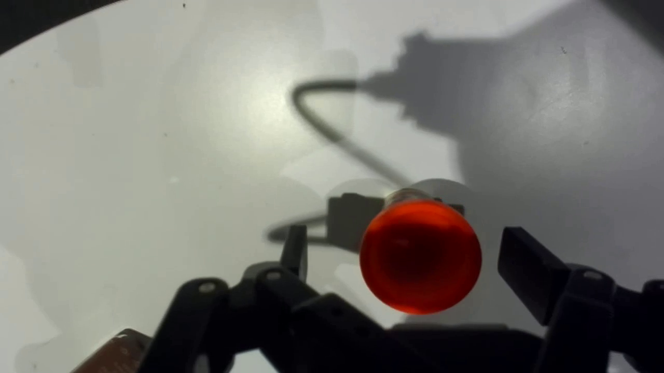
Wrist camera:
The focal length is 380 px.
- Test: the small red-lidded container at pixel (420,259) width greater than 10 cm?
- no
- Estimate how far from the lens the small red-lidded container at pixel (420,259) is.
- 16.5 cm
